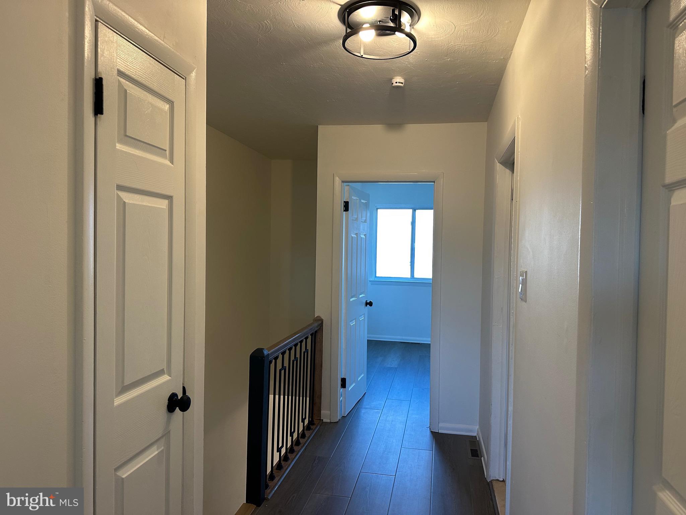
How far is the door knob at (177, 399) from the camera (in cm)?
163.6
